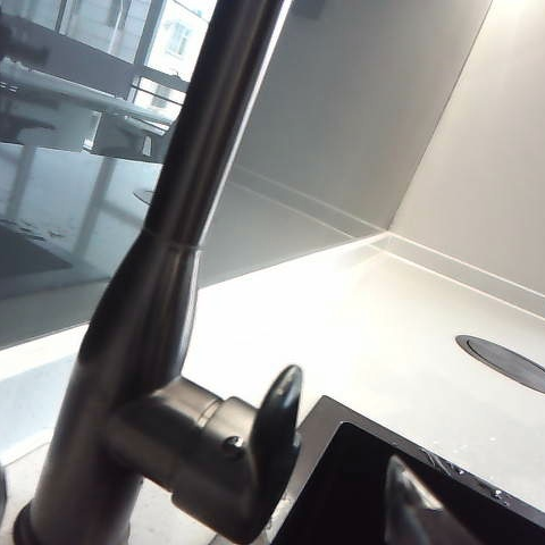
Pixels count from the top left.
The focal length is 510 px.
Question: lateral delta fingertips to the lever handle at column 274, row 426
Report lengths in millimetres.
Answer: right by 16mm

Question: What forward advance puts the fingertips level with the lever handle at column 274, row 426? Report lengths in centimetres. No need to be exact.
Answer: approximately 2cm

